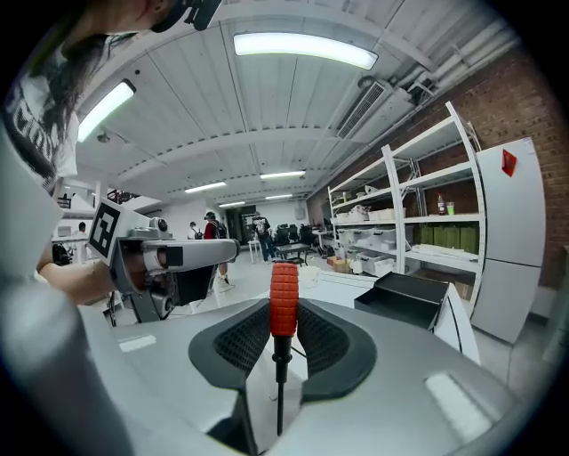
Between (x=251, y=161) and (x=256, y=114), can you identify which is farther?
(x=251, y=161)

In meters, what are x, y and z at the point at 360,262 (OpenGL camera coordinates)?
(1.288, -0.539, -2.053)

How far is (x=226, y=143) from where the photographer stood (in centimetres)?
209.0

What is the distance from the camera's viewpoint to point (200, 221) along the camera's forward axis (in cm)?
464.9

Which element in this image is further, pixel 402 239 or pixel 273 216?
pixel 273 216

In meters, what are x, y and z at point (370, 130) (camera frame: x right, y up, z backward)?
(1.511, 1.748, -1.791)

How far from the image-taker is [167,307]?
13.1 cm

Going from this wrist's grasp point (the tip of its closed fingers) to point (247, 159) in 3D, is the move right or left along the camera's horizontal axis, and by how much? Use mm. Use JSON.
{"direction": "left", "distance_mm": 915}

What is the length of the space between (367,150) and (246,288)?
155.51 inches

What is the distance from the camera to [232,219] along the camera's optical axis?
558.8 cm

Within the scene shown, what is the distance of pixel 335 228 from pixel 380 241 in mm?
1730

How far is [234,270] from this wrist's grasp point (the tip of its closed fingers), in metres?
4.12

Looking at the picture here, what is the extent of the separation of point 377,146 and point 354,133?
0.64 meters

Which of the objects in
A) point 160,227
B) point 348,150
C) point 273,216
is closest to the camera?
point 160,227

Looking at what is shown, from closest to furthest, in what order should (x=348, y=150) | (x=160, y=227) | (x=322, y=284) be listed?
(x=160, y=227) → (x=322, y=284) → (x=348, y=150)

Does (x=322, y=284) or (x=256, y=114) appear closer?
(x=322, y=284)

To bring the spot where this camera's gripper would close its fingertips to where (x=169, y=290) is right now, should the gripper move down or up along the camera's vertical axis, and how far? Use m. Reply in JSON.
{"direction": "down", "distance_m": 0.029}

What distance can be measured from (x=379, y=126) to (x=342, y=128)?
638 mm

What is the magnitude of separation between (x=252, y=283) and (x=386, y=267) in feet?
8.42

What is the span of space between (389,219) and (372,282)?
1504 millimetres

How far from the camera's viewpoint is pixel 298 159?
3.48 m

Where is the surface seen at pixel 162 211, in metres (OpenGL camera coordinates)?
(-5.033, 0.777, -4.404)

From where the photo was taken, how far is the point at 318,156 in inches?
132.50

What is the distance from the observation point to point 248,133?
209.8 cm

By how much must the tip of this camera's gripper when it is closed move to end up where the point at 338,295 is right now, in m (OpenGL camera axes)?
(0.248, -0.236, -0.433)

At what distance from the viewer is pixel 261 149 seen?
2.75 meters

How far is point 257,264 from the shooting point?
14.051 feet
